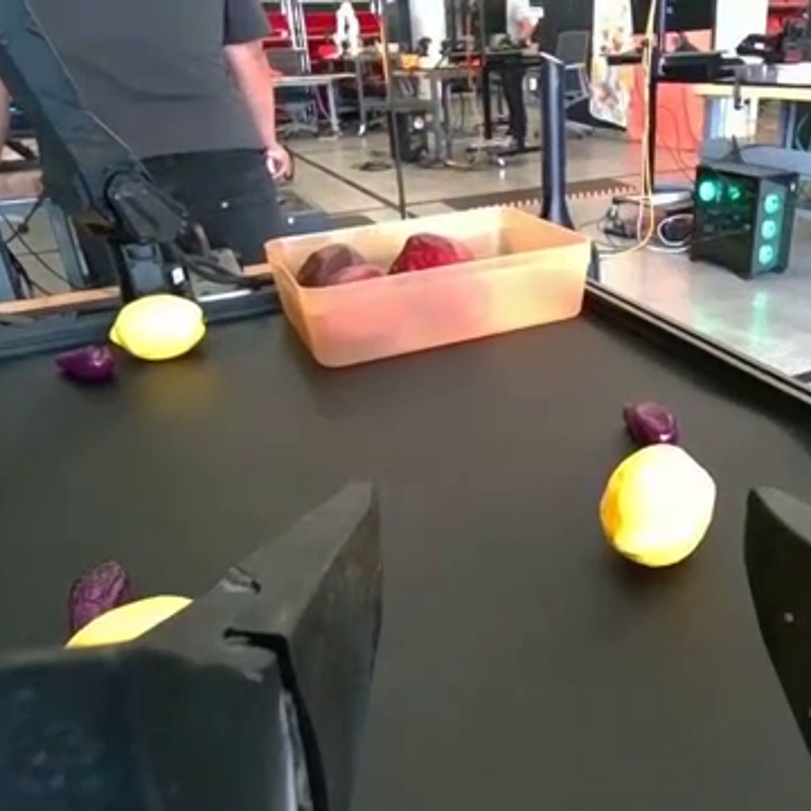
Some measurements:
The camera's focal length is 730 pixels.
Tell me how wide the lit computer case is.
Roughly 0.50 meters.
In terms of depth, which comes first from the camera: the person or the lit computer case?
The person.
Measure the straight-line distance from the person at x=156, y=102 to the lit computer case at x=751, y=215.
Roughly 2.93 meters.
